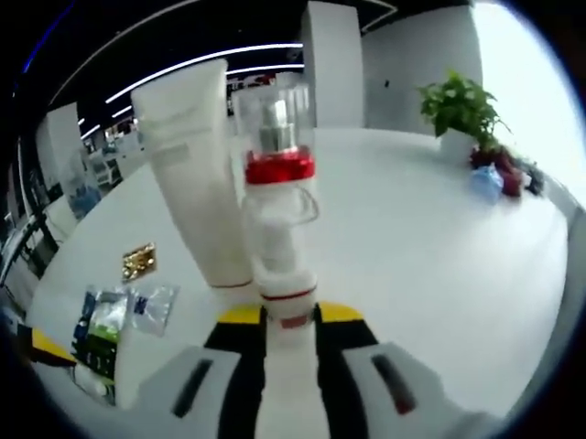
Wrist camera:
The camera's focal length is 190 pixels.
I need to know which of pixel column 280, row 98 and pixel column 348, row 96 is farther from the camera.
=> Pixel column 348, row 96.
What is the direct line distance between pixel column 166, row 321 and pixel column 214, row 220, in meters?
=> Approx. 0.133 metres.
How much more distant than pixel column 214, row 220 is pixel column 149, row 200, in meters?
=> Approx. 0.266 metres.
